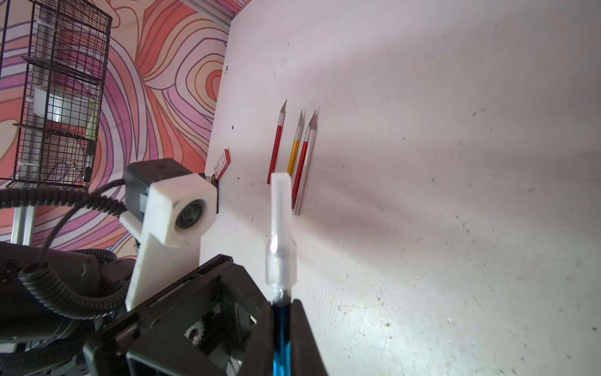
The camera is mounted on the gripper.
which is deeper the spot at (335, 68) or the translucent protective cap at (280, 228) the spot at (335, 68)
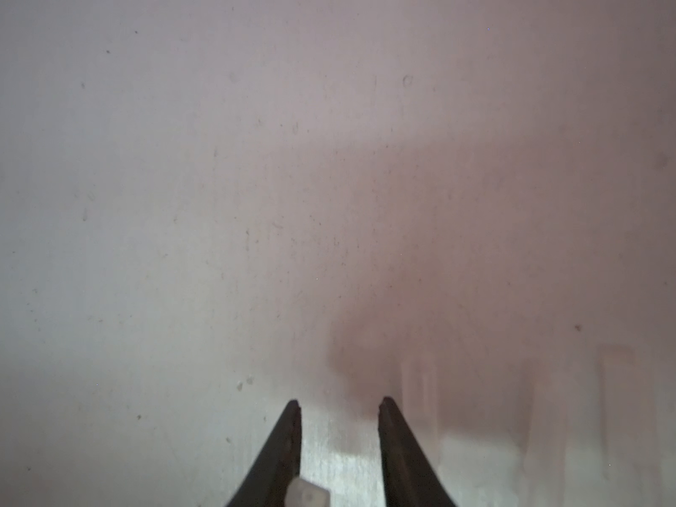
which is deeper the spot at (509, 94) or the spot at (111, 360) the spot at (111, 360)
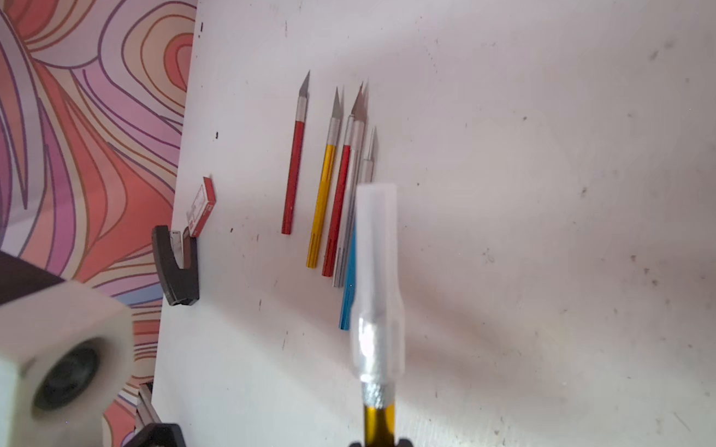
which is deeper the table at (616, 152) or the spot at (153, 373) the spot at (153, 373)
